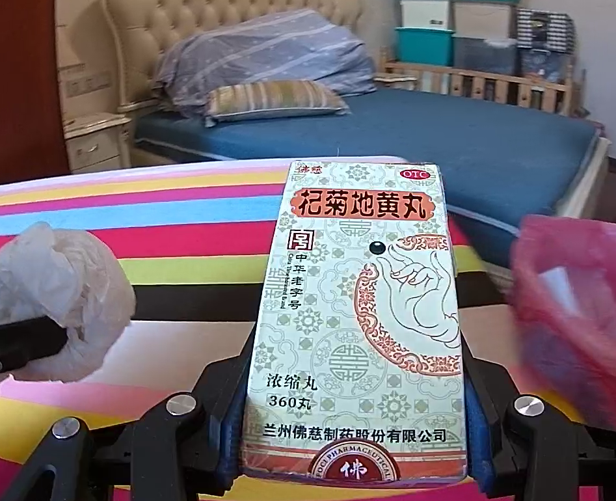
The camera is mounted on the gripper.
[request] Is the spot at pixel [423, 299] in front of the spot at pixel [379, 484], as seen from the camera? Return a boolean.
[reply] False
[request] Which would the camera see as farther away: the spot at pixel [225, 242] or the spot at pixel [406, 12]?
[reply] The spot at pixel [406, 12]
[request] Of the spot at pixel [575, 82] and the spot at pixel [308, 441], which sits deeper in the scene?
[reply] The spot at pixel [575, 82]
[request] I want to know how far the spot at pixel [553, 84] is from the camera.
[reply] 249.1 cm
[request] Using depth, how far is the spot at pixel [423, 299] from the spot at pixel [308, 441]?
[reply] 4.7 cm
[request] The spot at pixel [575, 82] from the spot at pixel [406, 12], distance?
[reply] 164.9 cm
